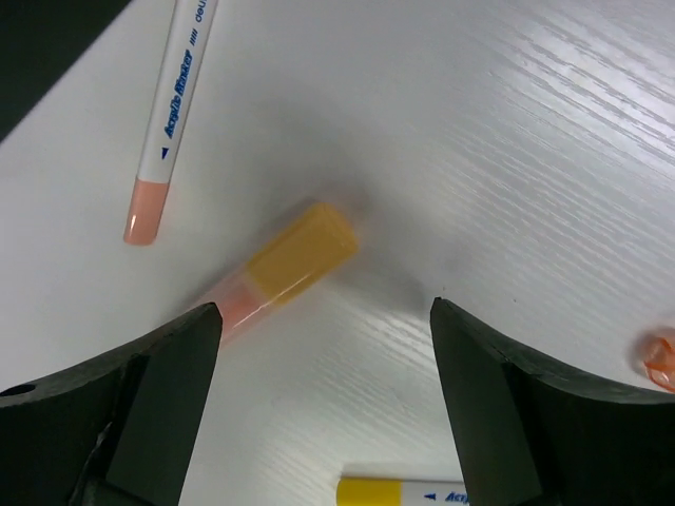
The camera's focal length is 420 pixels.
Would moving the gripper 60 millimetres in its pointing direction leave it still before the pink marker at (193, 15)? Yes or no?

yes

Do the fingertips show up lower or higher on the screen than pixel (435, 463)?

higher

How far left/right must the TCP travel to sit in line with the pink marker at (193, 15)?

47 millimetres to the left

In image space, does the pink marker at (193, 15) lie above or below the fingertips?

above

